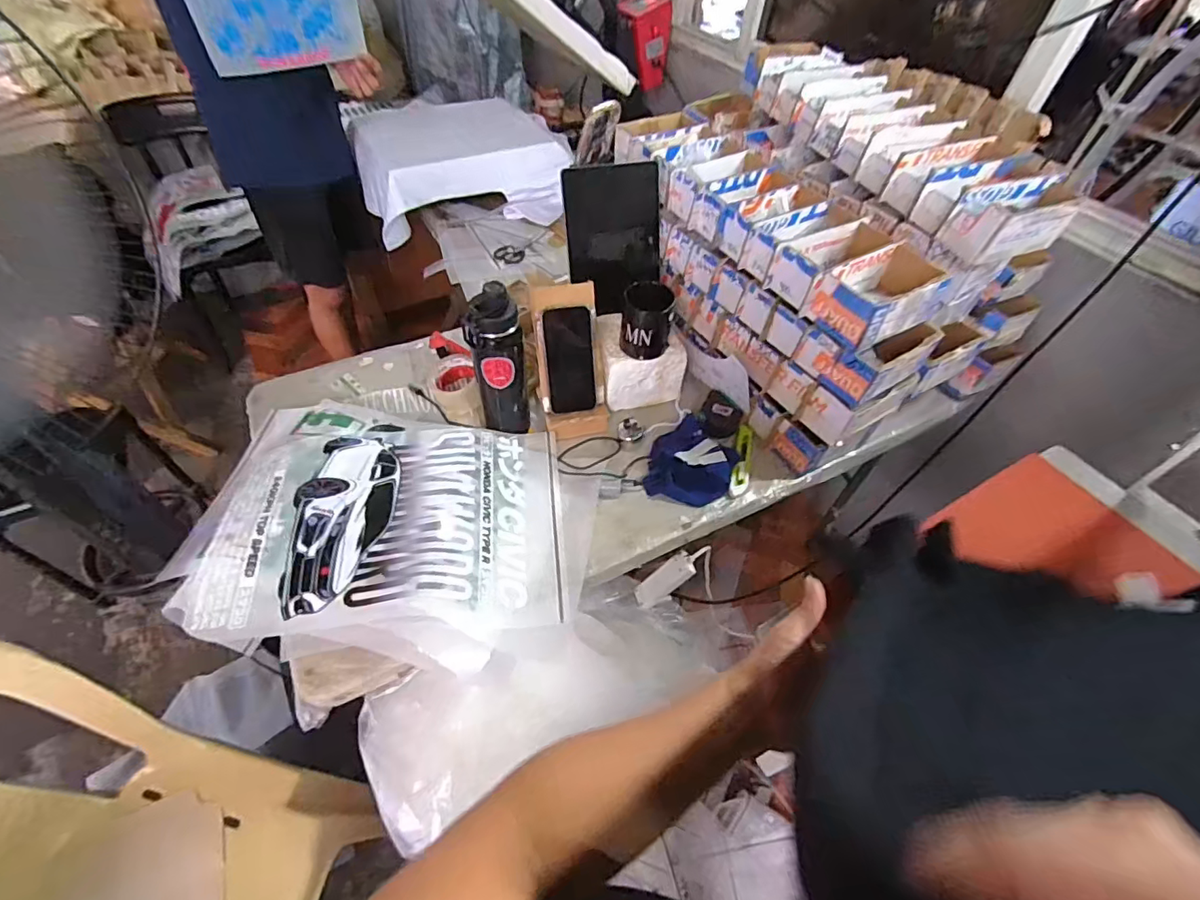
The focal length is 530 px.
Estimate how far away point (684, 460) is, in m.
0.840
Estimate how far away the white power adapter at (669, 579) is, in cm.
89.0
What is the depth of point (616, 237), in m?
0.886
